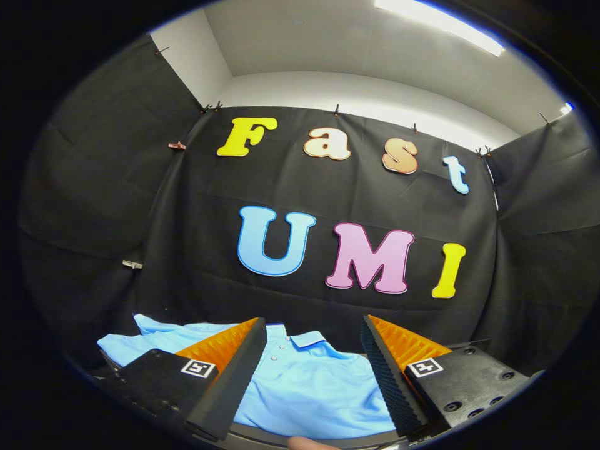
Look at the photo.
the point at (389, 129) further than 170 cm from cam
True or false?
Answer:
False.
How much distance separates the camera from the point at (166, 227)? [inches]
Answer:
About 36 in.
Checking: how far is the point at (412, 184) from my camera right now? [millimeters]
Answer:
About 924 mm.
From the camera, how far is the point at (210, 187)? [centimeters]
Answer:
About 97 cm.
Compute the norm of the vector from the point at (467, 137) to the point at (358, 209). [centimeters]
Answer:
About 137 cm.
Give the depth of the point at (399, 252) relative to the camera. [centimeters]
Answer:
About 82 cm.
